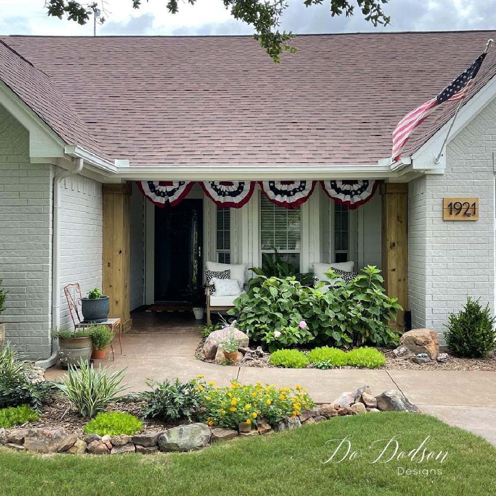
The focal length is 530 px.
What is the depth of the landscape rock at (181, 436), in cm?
394.3
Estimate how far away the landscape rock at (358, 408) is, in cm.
462.1
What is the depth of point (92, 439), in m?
3.947
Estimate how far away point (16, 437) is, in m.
3.973
